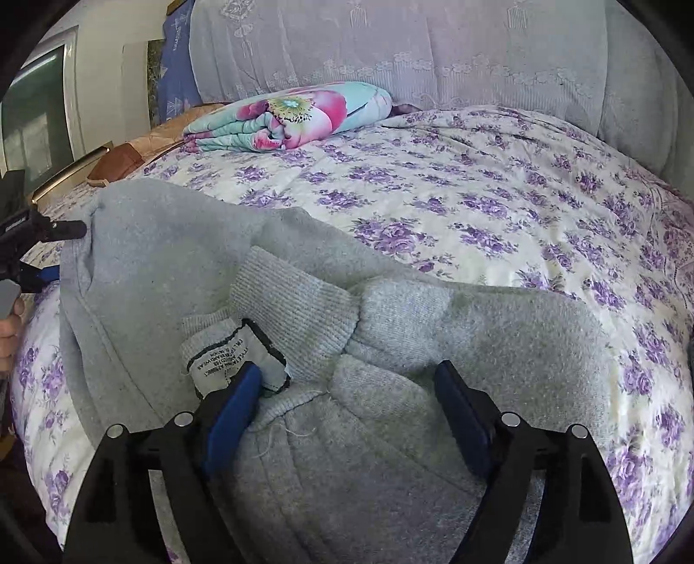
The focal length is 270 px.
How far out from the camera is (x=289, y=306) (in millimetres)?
118

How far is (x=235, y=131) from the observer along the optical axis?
1.492ft

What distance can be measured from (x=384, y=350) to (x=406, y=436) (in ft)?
0.125

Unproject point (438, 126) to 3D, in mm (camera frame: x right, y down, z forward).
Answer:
(211, -402, 516)

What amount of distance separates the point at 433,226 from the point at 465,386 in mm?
190

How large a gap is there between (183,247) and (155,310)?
5.7 cm

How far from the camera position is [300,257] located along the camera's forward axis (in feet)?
0.546

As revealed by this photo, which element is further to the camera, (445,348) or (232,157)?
(232,157)

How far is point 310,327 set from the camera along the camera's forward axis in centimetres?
11.4

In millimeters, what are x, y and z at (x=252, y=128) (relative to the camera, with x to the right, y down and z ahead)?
(-191, -329, 426)

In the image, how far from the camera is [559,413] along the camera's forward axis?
8.6cm

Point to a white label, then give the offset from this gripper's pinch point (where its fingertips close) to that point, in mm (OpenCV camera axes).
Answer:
(229, 360), offset (-55, -7, -19)

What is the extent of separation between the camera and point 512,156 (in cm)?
43.3

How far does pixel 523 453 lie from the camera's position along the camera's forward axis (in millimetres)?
52

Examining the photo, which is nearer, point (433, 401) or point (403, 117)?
point (433, 401)

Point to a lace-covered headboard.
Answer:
[412,52]

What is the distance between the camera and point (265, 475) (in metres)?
0.083

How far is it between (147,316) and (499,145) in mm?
653

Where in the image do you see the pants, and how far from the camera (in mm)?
(433, 329), 118 mm
